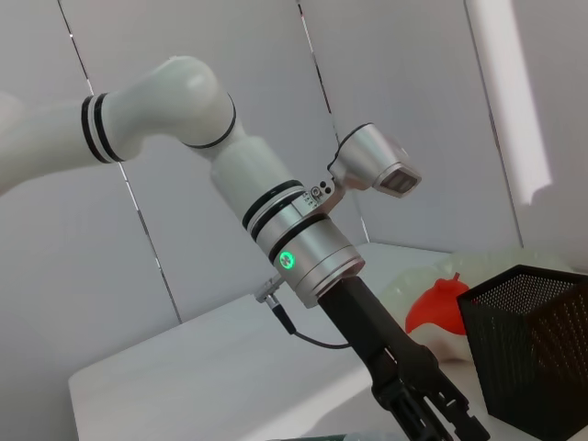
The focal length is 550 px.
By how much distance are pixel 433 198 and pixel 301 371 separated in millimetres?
390

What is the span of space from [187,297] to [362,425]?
1.841ft

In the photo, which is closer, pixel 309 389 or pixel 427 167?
pixel 309 389

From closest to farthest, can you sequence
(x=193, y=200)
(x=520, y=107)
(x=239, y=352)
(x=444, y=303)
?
1. (x=444, y=303)
2. (x=520, y=107)
3. (x=239, y=352)
4. (x=193, y=200)

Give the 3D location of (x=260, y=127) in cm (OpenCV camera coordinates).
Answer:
(-7.4, -17.7, 103.6)

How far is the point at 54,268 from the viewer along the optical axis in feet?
3.014

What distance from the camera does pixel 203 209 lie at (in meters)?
1.006

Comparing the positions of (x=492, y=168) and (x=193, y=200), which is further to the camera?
(x=193, y=200)

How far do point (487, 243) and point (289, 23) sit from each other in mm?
545

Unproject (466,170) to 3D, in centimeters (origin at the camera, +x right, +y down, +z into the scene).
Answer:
(24.2, -7.5, 81.3)

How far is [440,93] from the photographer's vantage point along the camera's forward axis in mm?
806

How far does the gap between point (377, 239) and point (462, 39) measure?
0.466m

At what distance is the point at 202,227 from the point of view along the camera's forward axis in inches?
39.70

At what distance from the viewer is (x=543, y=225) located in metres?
0.725

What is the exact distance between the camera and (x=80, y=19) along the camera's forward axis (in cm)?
90.4

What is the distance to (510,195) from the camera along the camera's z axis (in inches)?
29.81

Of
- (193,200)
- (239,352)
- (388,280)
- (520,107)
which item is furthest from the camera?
(193,200)

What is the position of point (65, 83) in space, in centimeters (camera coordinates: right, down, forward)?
(-37.6, -22.3, 90.2)

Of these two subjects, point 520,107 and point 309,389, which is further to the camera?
point 520,107

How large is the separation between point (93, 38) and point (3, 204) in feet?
0.993

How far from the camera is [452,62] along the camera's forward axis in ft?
2.509

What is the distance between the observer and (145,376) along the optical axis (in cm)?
79.7

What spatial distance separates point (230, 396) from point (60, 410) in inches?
16.85
